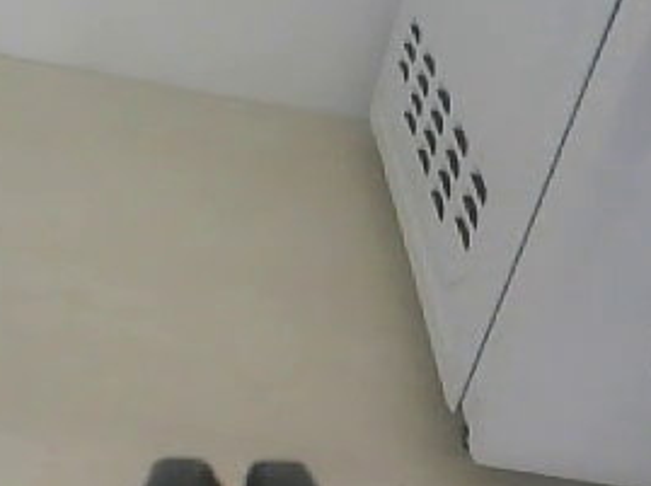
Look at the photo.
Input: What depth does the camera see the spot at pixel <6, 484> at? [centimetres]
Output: roughly 38.1cm
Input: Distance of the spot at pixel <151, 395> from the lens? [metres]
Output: roughly 0.439m
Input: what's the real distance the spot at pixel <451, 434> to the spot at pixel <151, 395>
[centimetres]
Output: roughly 11.7cm
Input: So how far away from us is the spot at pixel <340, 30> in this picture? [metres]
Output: roughly 0.661m
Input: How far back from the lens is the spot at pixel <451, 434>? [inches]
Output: roughly 18.2in
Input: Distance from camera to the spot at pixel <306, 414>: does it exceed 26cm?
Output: yes
